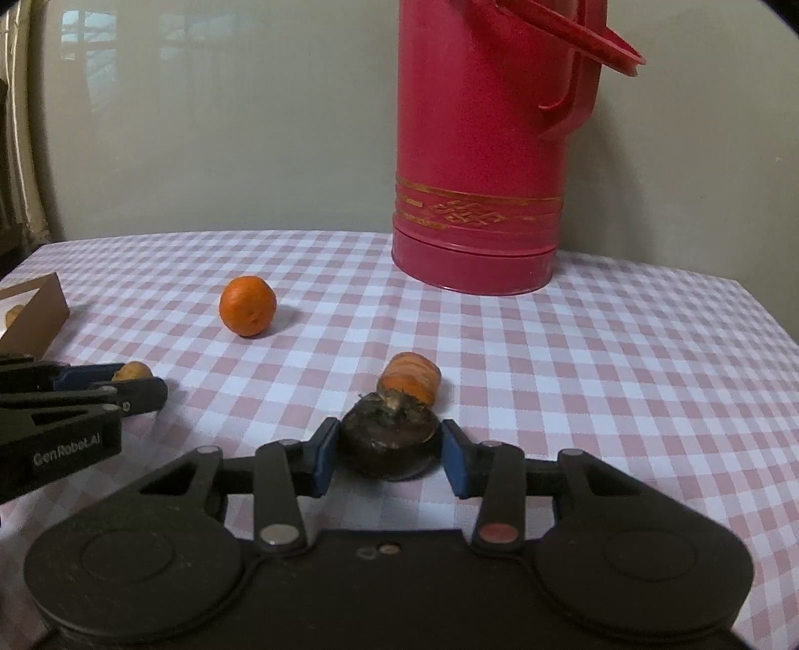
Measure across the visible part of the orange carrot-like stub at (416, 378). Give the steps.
Real size ≈ 2.8 cm
Edge pixels: (384, 367), (439, 386)
Size in the image = √((439 − 384)² + (386 − 367)²) = 58 px
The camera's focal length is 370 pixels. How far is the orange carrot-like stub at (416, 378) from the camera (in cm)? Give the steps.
Distance from the camera = focal length × real size ÷ size in the image = 370 × 2.8 ÷ 58 = 17.9 cm
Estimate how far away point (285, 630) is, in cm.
3.6
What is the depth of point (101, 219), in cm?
46.3
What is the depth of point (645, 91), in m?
0.266
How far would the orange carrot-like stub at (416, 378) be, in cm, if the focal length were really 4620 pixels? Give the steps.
Distance from the camera = focal length × real size ÷ size in the image = 4620 × 2.8 ÷ 58 = 223.0 cm
